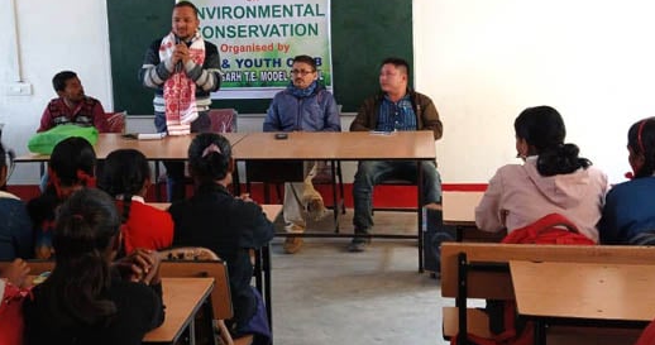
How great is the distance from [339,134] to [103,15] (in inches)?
87.1

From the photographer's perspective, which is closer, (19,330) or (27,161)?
(19,330)

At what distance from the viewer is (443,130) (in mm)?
6307

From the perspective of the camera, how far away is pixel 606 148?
635 centimetres

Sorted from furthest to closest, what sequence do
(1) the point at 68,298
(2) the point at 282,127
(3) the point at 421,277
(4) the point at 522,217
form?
(2) the point at 282,127 → (3) the point at 421,277 → (4) the point at 522,217 → (1) the point at 68,298

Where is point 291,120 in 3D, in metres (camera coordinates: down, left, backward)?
(-0.36, 0.25, -6.09)

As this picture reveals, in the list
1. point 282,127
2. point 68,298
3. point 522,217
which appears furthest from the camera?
point 282,127

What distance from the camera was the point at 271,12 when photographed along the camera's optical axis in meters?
6.45

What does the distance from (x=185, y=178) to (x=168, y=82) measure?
64cm

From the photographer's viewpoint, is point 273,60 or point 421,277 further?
point 273,60

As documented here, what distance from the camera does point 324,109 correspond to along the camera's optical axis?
607 cm

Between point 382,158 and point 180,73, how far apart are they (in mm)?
1453

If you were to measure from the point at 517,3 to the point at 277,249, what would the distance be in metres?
2.43

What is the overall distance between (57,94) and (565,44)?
3652 millimetres

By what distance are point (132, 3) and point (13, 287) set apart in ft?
15.7

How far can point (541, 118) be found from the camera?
10.7ft

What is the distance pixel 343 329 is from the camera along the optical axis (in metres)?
4.16

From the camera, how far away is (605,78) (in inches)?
246

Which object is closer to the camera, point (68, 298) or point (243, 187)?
point (68, 298)

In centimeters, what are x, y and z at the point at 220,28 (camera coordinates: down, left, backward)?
(-107, 80, -654)

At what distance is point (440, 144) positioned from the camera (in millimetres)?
6500

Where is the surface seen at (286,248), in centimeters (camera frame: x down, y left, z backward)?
(47, 26, -549)

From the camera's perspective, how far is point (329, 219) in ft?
20.6
